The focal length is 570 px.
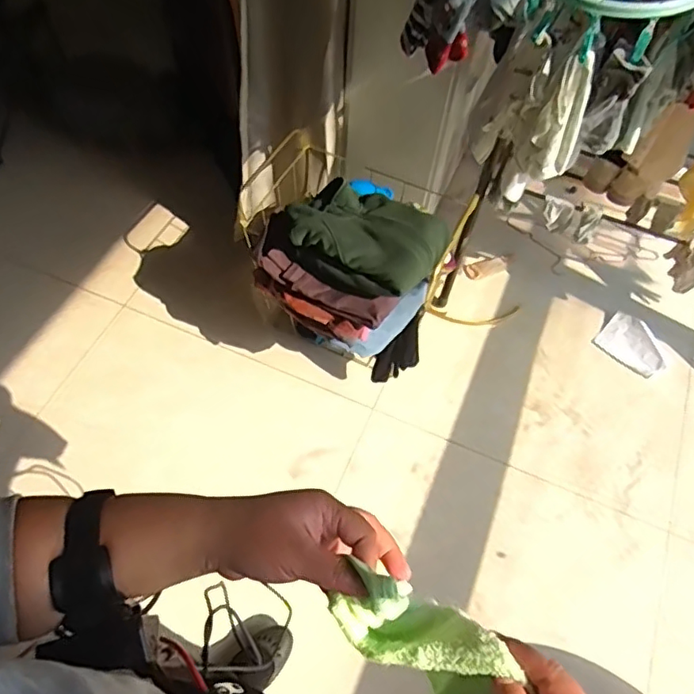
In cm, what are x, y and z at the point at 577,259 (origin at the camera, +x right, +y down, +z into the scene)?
(74.9, -28.4, 186.3)

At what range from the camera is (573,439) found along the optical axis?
1.53 metres

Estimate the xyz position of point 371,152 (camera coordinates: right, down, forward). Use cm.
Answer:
(7.2, -55.9, 164.9)

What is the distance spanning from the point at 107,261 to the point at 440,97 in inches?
42.15

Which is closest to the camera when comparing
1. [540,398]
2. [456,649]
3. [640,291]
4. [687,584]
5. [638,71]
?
[456,649]

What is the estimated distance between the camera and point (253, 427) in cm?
156.5

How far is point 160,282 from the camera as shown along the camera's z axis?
68.05 inches

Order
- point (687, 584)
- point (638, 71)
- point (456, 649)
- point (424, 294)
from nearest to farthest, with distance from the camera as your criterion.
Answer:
point (456, 649) < point (638, 71) < point (424, 294) < point (687, 584)

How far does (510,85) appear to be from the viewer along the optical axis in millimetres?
1114

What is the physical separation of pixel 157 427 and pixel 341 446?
501 mm

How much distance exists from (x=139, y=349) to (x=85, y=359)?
142mm

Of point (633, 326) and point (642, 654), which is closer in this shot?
point (642, 654)

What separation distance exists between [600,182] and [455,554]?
100.8cm

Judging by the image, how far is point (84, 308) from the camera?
164.5cm

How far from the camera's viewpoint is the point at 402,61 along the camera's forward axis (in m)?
1.46

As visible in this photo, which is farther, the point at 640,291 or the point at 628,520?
the point at 640,291

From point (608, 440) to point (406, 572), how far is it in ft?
4.30

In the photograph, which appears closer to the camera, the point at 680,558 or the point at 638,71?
the point at 638,71

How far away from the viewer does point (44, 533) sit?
0.35 metres

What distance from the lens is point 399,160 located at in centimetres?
167.9

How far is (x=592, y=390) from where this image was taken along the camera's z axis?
1.61 meters

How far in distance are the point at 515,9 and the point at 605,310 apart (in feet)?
3.32

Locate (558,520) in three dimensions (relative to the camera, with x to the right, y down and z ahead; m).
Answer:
(0.525, 0.429, 1.422)
